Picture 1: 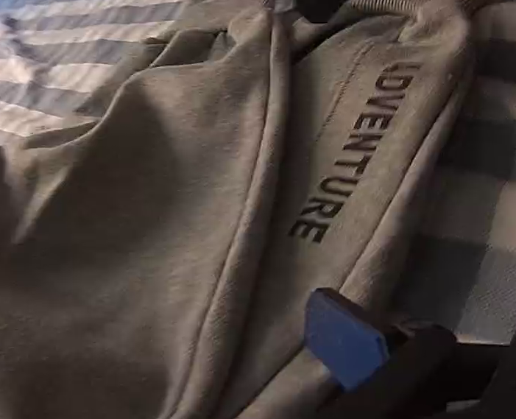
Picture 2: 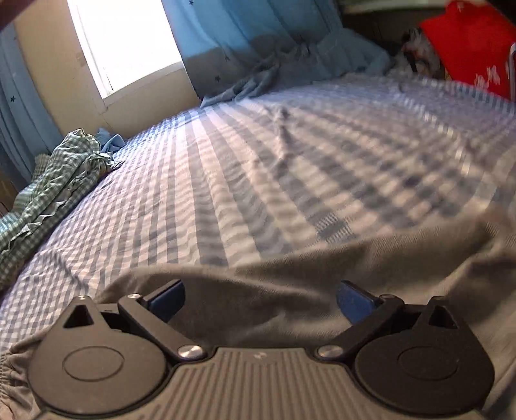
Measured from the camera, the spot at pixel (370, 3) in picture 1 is 246 mm away.
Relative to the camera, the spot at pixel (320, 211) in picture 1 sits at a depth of 175 mm.
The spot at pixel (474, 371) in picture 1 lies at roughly 89 mm from the camera.
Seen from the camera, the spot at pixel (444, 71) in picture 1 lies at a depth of 196 mm.
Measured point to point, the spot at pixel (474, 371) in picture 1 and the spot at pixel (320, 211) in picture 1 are 92 mm apart.
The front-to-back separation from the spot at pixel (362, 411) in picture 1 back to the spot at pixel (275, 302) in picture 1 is 91 mm.
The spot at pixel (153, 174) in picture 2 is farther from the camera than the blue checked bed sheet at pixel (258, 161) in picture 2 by 123 mm.
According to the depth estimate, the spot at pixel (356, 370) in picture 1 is 106 mm from the camera.
